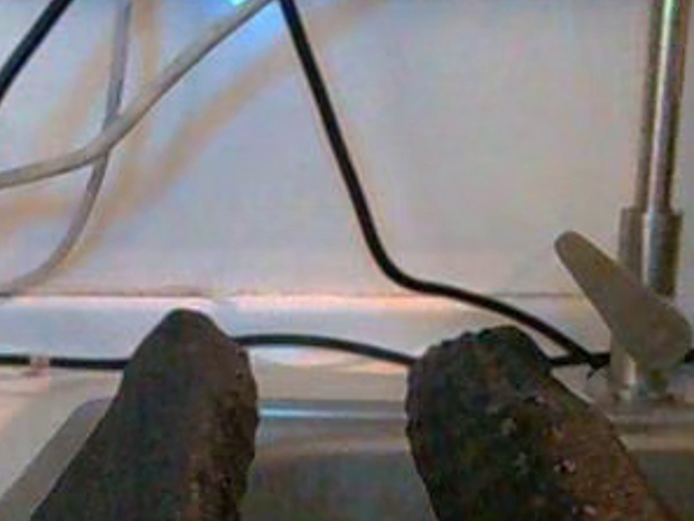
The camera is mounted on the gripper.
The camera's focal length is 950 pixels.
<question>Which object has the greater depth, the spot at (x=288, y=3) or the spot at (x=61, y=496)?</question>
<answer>The spot at (x=288, y=3).</answer>
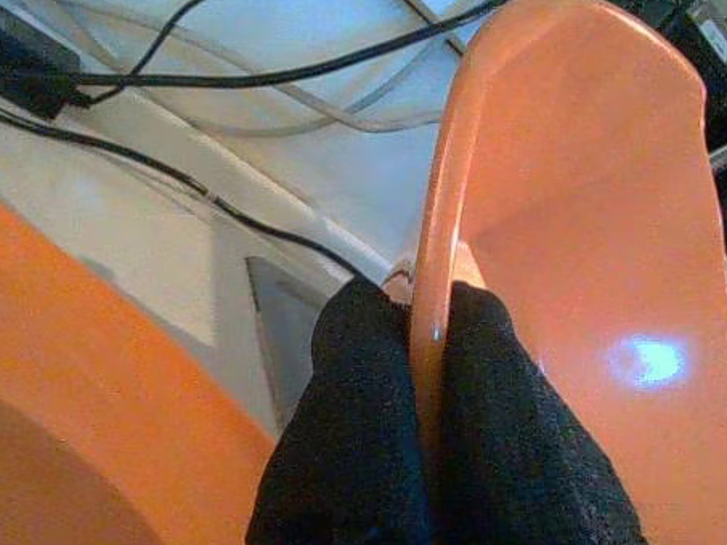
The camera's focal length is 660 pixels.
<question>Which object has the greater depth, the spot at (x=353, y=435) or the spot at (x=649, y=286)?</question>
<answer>The spot at (x=649, y=286).</answer>
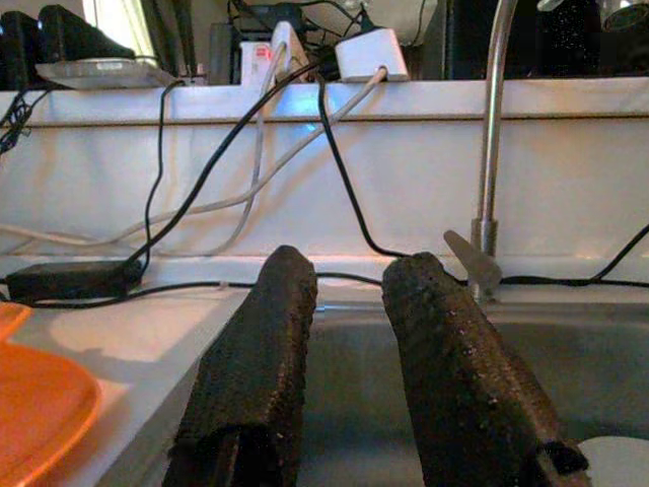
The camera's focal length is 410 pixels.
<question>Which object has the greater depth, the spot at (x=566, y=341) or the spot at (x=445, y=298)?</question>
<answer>The spot at (x=566, y=341).</answer>
